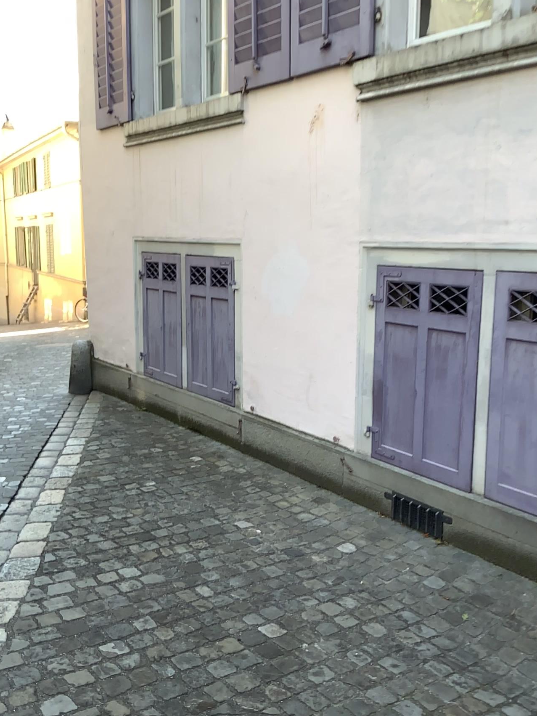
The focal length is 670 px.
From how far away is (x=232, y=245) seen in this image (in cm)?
491

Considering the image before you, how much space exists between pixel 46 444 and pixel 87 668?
289 centimetres

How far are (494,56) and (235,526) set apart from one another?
270cm

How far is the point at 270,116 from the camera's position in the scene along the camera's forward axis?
4.44 meters

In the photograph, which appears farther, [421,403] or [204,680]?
[421,403]

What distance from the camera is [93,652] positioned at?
2.42 m

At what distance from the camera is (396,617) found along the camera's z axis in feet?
9.33

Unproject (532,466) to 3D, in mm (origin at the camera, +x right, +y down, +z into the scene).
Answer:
(1257, 516, 3198)

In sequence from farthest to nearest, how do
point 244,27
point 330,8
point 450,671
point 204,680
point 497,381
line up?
point 244,27 → point 330,8 → point 497,381 → point 450,671 → point 204,680

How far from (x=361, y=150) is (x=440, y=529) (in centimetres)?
214

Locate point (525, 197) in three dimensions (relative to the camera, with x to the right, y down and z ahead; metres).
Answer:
(1.18, -0.73, 3.04)

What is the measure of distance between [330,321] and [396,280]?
1.88 ft

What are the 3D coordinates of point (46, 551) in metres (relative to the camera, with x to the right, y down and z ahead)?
(-1.05, 0.91, 3.20)

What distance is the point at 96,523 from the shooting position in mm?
3558

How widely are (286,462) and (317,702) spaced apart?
7.88ft

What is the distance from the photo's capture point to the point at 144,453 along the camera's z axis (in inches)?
191

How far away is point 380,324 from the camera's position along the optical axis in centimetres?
388

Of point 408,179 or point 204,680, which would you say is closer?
point 204,680

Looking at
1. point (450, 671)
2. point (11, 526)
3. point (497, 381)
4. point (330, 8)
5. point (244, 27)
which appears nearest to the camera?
point (450, 671)

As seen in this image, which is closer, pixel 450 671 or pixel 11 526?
pixel 450 671

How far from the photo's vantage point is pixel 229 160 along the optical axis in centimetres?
486

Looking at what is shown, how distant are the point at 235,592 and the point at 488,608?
111cm

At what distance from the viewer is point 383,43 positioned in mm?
3670
